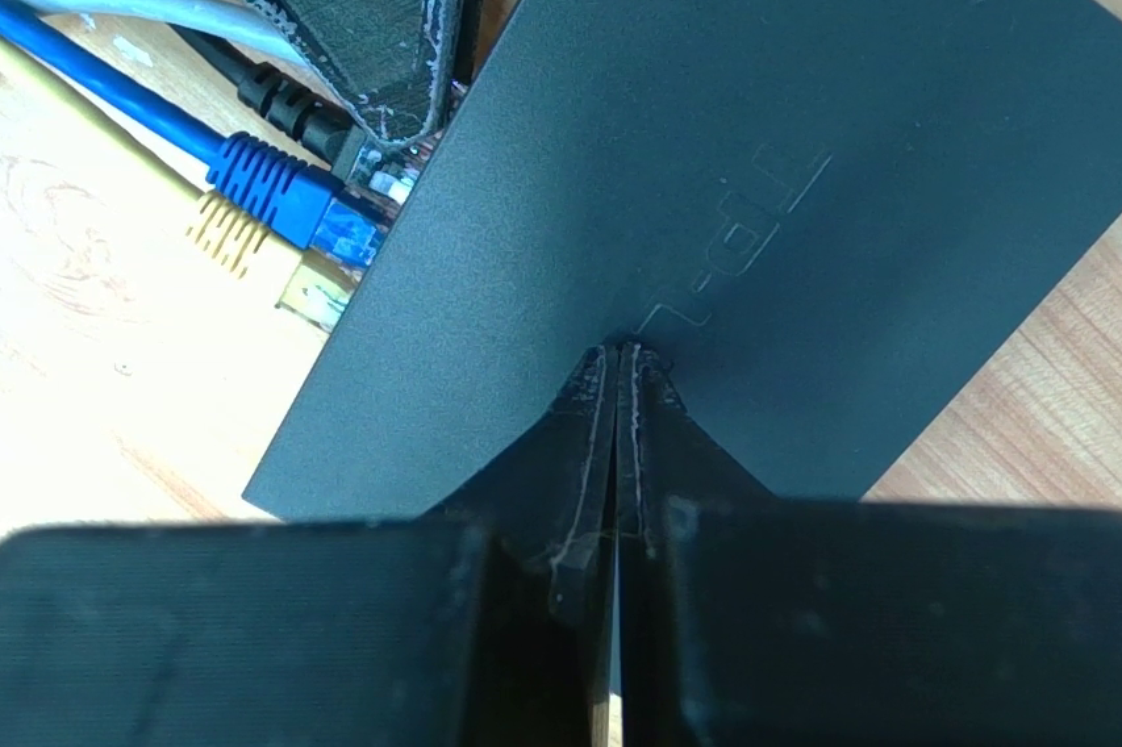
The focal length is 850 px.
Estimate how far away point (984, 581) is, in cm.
3.2
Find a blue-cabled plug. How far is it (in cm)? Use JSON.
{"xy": [278, 186], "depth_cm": 15.4}
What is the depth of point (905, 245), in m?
0.14
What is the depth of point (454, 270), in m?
0.15
